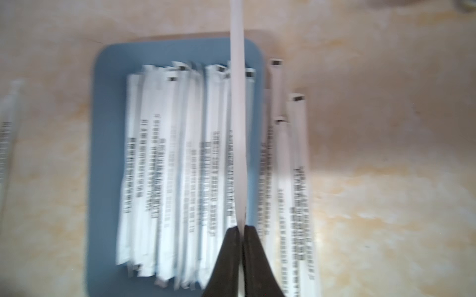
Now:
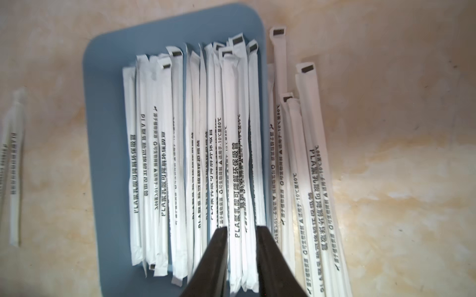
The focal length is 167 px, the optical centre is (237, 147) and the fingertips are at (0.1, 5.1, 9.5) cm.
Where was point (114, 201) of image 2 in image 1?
[107, 200]
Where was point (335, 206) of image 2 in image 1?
[314, 221]
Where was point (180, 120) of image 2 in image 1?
[180, 129]
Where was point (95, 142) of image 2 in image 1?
[95, 142]
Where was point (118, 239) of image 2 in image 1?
[106, 237]
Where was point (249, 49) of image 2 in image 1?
[246, 74]
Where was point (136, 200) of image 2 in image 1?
[129, 200]
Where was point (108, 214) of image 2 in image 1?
[100, 212]
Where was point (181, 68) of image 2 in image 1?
[185, 82]
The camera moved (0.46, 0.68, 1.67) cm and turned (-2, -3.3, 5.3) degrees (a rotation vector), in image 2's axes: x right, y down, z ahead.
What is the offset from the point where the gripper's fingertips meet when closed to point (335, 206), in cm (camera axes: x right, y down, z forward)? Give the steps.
Same point in image 1: (314, 221)
Lens distortion: small
Corrected for the turn = (314, 221) rotated by (2, 3.3, -5.3) degrees = (331, 208)
Shift in x = 331 - 335 = -4 px, too small to triangulate
Depth by eye ~ 15.8 cm
Right of the camera ~ 9.3 cm
Down from the camera ~ 5.3 cm
From the fingertips = (right, down, depth) - fingertips = (9.3, 5.3, 15.8) - (0.1, 5.1, 9.5) = (9.2, 0.2, 6.3) cm
Between the fingers? no
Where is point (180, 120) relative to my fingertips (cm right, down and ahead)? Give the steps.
Same point in image 1: (180, 129)
Lens distortion: small
Corrected for the turn = (180, 129) rotated by (2, 3.3, -5.3) degrees = (189, 128)
Shift in x = 189 - 180 = 9 px, too small to triangulate
Depth by eye ~ 18.3 cm
Right of the camera ~ -6.3 cm
Down from the camera ~ -2.8 cm
From the fingertips = (right, down, depth) - fingertips = (-6.3, -2.8, 18.3) - (0.1, 5.1, 9.5) = (-6.4, -7.9, 8.8) cm
Between the fingers? no
